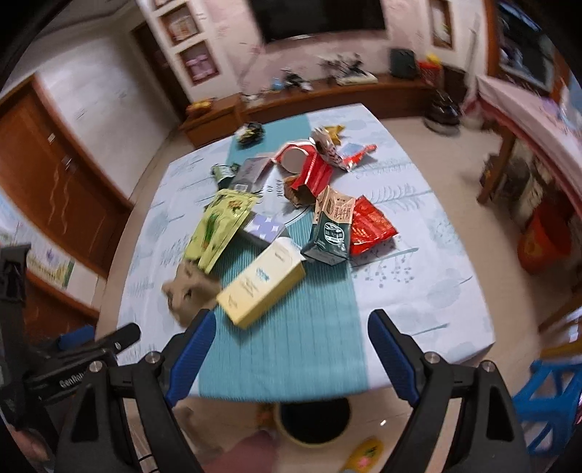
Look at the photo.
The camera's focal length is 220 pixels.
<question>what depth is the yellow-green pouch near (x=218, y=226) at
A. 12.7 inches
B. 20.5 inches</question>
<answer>A</answer>
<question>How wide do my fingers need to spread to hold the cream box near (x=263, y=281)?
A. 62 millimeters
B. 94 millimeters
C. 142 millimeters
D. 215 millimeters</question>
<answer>A</answer>
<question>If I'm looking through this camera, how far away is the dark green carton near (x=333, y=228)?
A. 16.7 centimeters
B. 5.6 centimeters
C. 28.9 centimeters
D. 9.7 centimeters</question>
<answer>C</answer>
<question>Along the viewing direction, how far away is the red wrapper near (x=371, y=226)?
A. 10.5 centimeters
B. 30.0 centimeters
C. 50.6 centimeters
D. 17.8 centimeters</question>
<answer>B</answer>
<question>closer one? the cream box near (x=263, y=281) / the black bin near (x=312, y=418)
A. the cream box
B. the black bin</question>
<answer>A</answer>
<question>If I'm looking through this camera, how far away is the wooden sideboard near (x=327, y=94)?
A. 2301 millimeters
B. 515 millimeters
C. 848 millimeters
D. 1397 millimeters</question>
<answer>D</answer>
